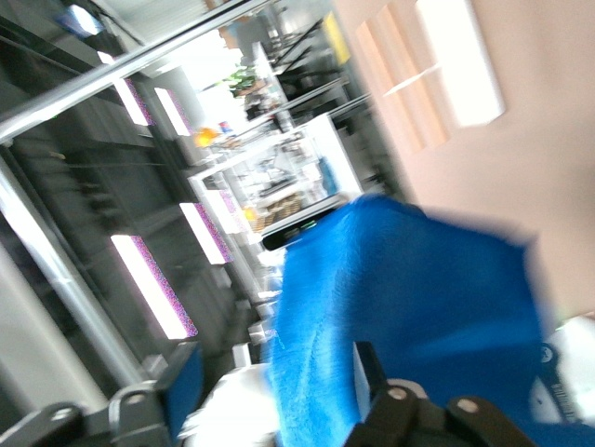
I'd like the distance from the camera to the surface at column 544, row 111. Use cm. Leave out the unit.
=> 51.1
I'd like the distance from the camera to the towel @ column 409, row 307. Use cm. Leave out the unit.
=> 19.9
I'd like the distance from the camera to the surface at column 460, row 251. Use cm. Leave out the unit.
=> 22.0
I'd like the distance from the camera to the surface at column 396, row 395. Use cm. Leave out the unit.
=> 11.0
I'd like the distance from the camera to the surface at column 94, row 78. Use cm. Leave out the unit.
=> 101.2
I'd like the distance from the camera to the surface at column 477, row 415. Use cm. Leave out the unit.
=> 9.8
